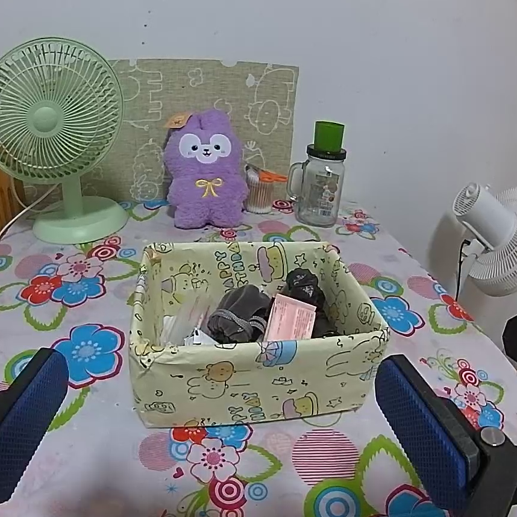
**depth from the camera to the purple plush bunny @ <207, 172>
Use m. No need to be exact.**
0.62 metres.

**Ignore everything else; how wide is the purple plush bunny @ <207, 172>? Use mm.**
129 millimetres.

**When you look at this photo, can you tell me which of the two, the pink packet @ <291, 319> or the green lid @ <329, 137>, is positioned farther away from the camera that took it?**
The green lid.

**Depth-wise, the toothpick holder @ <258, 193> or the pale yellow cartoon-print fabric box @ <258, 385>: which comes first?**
The pale yellow cartoon-print fabric box.

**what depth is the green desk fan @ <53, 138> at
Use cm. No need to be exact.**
45 centimetres.

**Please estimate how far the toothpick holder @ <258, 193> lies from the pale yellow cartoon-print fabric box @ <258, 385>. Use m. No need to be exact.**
0.47 metres.

